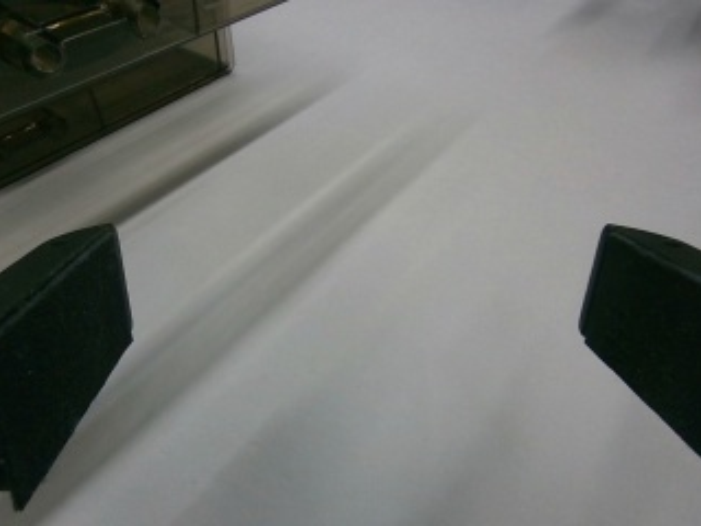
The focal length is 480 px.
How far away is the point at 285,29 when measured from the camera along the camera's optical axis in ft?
1.01

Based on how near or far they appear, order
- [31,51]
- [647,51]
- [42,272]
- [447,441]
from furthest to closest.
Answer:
[647,51] → [447,441] → [31,51] → [42,272]

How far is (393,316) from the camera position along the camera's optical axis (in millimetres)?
151

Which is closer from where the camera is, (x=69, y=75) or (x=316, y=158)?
(x=69, y=75)

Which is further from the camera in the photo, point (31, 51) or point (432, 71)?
point (432, 71)

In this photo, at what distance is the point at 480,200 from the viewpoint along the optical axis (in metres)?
0.19

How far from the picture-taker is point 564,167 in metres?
0.21

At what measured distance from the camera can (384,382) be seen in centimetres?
13.5

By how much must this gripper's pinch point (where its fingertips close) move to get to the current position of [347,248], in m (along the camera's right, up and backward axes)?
(-0.004, 0.007, -0.060)

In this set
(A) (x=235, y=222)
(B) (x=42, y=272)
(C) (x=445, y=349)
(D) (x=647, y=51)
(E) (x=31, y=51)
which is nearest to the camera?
(B) (x=42, y=272)

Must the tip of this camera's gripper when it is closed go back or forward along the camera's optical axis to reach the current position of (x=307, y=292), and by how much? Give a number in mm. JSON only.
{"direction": "forward", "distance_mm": 45}

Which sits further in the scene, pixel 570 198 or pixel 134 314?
pixel 570 198

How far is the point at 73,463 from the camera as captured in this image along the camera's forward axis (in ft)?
0.37

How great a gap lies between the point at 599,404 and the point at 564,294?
0.04 meters

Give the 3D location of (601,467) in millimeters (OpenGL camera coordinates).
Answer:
(62, -51, -121)

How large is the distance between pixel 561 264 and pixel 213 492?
0.13 meters

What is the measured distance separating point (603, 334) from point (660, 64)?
27.6 centimetres

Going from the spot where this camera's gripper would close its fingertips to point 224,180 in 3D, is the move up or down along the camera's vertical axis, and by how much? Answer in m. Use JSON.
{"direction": "up", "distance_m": 0.037}

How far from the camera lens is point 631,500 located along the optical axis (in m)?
0.12

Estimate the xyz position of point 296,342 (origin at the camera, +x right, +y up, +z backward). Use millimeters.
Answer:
(-16, -24, -143)

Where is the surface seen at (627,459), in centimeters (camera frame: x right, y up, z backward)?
(6.9, -4.9, -12.3)

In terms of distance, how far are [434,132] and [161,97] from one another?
13.5 cm

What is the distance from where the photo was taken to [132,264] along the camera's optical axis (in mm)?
162

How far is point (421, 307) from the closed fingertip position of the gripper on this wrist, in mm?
48

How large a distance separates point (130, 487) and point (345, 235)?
105 mm

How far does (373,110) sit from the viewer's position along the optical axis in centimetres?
24.1

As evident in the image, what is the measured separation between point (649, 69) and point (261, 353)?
0.28 m
